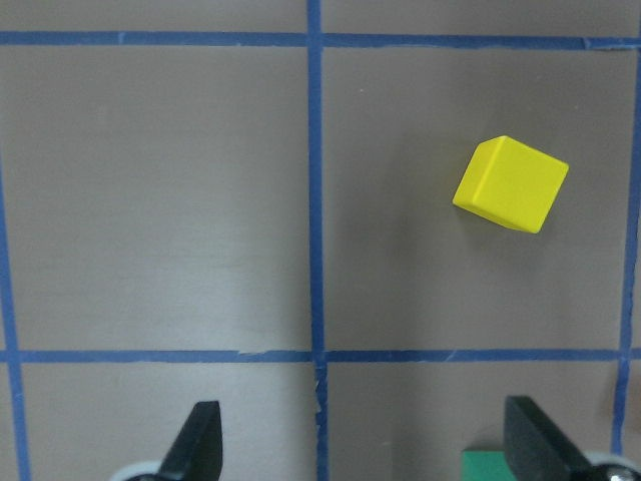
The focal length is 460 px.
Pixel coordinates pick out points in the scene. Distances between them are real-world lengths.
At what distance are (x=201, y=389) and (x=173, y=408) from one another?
27 millimetres

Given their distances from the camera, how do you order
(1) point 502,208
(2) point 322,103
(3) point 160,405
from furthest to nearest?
(3) point 160,405 > (2) point 322,103 > (1) point 502,208

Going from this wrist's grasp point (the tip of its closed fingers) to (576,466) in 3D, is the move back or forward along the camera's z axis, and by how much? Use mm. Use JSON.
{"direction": "back", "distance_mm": 51}

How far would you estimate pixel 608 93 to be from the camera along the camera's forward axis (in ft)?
1.12

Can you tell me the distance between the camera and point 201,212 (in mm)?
346

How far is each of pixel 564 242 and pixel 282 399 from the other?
24.7cm

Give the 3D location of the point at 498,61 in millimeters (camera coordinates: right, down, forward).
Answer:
(127, -131, 338)

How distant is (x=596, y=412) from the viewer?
0.37 m

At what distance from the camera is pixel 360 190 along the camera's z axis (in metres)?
0.35

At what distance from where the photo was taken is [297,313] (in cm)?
35.5

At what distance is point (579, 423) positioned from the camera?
1.207 ft

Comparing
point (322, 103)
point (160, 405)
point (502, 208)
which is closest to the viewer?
point (502, 208)

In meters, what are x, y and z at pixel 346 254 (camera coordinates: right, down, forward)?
(0.017, 0.009, 0.351)

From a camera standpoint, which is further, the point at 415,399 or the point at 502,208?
the point at 415,399

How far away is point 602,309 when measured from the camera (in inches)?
14.11

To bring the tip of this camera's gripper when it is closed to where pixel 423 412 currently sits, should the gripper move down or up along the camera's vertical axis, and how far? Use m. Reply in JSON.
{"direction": "down", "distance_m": 0.076}

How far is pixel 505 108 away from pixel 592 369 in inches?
8.40

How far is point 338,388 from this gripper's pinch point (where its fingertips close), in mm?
210

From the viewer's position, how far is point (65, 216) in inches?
13.59

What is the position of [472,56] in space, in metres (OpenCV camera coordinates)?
(0.108, -0.135, 0.337)

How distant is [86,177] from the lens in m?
0.34

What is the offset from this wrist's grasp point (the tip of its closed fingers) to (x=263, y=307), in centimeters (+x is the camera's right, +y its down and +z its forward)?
(-5.8, -0.8, 19.4)

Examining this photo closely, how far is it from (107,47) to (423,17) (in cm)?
22.7

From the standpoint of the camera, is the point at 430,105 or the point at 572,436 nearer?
the point at 430,105

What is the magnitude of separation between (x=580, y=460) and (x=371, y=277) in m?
0.25

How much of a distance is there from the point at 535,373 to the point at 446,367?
2.77 inches
